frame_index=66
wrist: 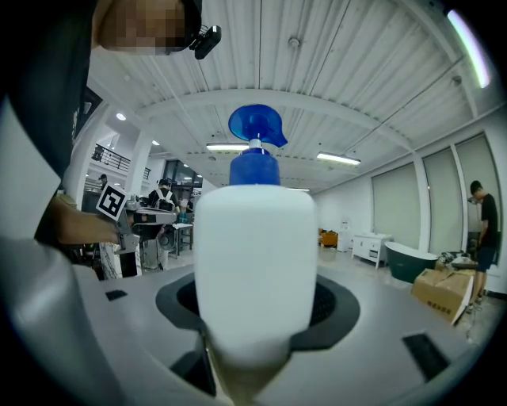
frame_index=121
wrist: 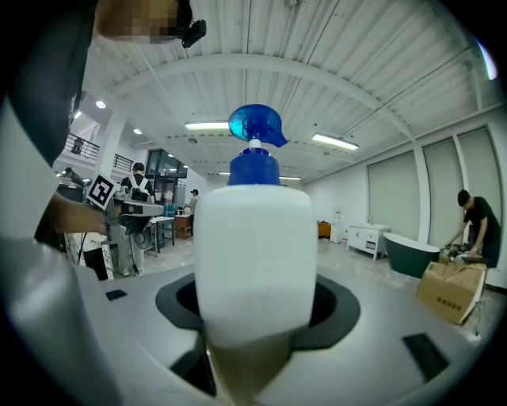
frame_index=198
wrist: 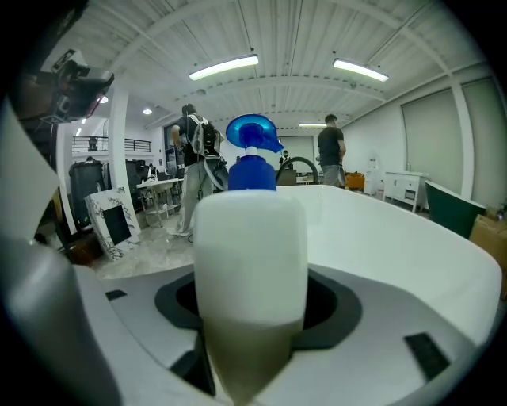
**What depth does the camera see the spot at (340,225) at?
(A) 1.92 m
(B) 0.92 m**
(B) 0.92 m

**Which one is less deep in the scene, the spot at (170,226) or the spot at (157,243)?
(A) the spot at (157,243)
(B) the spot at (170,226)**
(A) the spot at (157,243)

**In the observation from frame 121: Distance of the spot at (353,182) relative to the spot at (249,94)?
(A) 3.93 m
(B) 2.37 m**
(A) 3.93 m

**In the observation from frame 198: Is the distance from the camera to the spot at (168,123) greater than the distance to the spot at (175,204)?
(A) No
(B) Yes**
(B) Yes

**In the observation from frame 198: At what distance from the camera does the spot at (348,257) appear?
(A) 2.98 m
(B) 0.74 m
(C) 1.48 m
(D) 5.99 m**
(B) 0.74 m

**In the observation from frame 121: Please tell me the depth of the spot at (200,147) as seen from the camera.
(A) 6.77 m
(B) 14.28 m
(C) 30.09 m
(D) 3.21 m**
(D) 3.21 m

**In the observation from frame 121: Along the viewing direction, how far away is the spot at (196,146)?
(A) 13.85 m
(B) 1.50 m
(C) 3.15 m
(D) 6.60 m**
(C) 3.15 m

